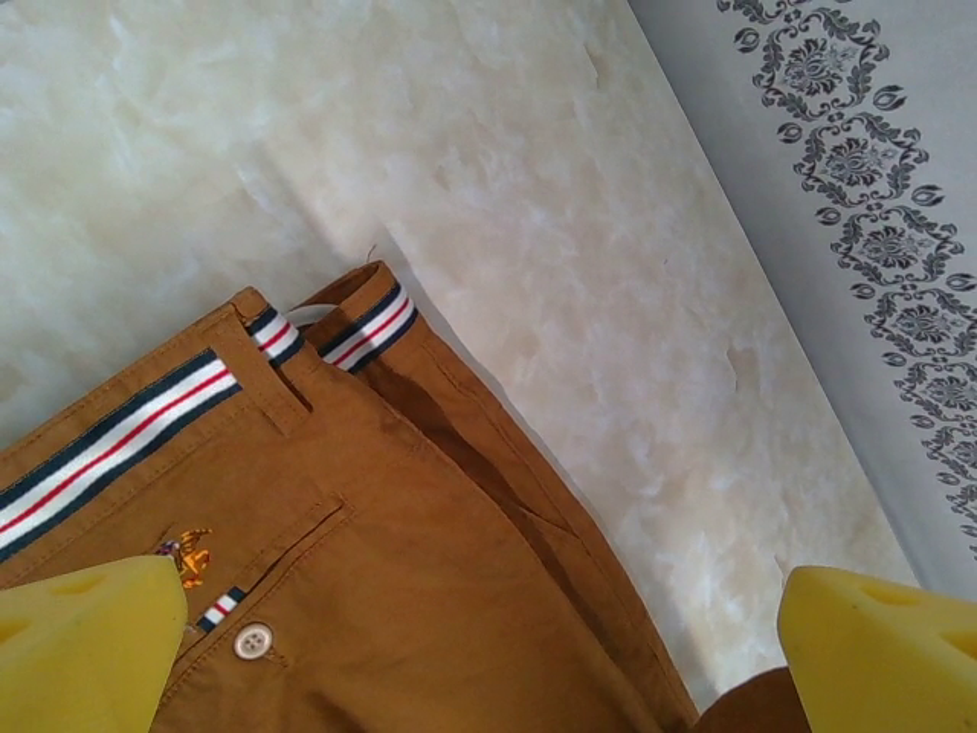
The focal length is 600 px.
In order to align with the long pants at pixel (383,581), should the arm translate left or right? left
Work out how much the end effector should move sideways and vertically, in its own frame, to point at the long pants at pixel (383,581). 4.3 centimetres left and 12.5 centimetres down
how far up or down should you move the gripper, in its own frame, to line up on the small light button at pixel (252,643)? 13.6 centimetres down
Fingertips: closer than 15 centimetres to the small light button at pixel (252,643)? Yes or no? no
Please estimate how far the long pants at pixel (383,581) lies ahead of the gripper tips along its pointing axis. 12.6 centimetres
